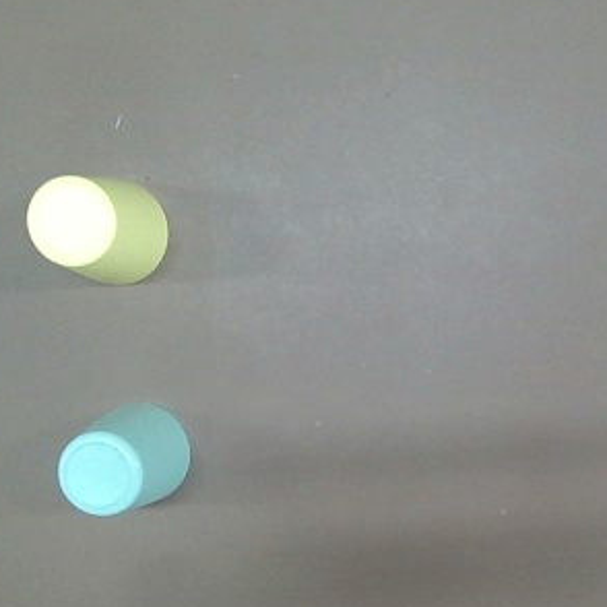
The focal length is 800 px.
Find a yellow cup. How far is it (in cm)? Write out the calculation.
Position in the image: (102, 228)
Opposite edges: (28, 224), (166, 236)
Span in the image = sqrt((166 - 28)^2 + (236 - 224)^2) = 139 px
Actual span ≈ 9.5 cm
Depth = focal length * actual span / span in the image = 800 * 9.5 / 139 = 54.7 cm
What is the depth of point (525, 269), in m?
0.58
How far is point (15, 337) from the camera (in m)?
0.59
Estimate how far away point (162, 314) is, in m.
0.59
